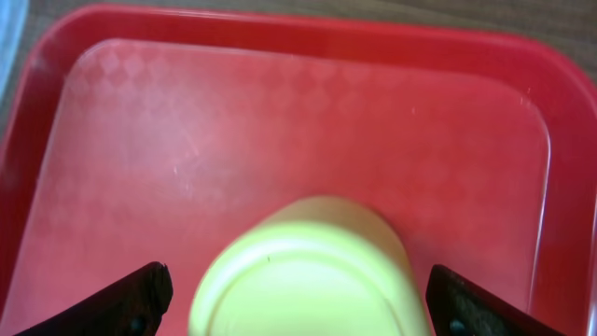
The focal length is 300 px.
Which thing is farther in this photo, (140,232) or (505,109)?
(140,232)

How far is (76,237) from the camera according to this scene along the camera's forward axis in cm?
17.4

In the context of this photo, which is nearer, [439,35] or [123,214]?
[439,35]

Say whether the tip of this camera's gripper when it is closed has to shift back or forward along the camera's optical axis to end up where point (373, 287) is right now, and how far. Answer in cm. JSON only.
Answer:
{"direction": "back", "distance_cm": 2.3}

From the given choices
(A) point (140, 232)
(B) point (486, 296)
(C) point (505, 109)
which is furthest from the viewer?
(A) point (140, 232)

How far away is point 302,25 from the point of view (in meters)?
0.150

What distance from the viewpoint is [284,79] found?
0.163 m

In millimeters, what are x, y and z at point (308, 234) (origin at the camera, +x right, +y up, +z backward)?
(3, -17, -76)

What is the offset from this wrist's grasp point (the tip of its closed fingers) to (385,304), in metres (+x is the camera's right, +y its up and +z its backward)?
(0.021, 0.002, 0.024)

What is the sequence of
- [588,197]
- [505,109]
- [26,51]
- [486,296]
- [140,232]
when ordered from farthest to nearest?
1. [26,51]
2. [140,232]
3. [505,109]
4. [588,197]
5. [486,296]

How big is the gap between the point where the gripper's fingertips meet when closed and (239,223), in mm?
70

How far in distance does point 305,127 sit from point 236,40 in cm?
6.2

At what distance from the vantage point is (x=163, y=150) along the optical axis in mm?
171

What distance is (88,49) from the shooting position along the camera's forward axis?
18.7 cm

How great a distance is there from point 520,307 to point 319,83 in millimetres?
139

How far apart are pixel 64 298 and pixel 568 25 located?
29.9cm

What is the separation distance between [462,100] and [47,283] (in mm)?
248

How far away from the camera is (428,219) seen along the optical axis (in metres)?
0.142

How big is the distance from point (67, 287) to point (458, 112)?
23.1cm

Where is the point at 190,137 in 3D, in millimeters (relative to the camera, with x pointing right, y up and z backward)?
(-58, 16, -168)

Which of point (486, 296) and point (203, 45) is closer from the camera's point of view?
point (486, 296)

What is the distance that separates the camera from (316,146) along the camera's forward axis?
15.5 centimetres

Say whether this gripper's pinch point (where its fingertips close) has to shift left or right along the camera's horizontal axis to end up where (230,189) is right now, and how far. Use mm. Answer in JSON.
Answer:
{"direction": "left", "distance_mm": 34}

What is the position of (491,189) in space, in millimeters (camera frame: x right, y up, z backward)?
(90, -10, -138)

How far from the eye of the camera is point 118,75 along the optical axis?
182 mm

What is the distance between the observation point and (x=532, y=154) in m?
0.136

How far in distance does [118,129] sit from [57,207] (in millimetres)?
60
